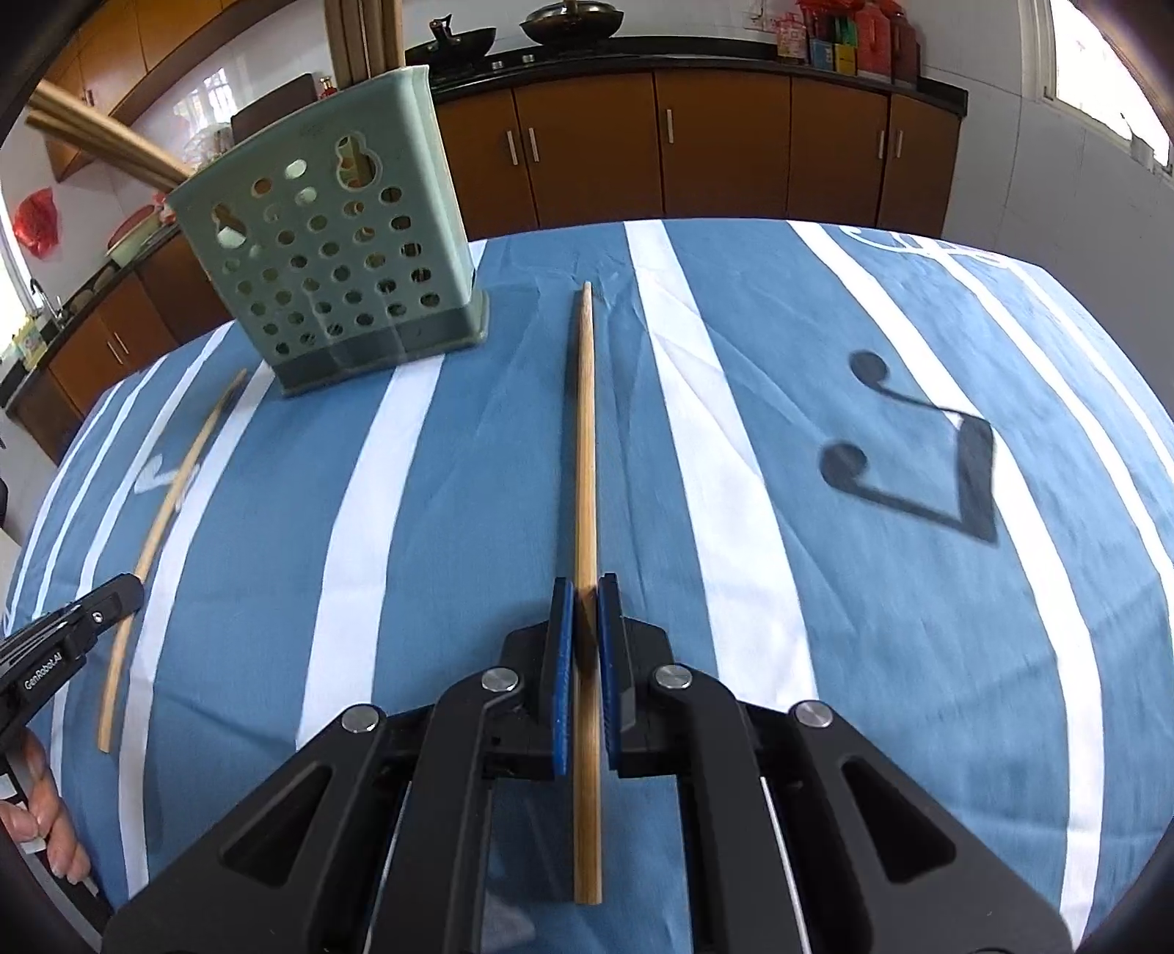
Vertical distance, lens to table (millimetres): 127
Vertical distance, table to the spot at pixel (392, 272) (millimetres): 52
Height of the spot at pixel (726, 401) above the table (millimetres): 0
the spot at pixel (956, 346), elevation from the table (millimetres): 0
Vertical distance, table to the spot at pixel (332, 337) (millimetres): 28
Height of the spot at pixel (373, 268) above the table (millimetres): 57
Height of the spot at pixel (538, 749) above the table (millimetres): 52
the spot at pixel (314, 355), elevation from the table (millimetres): 21
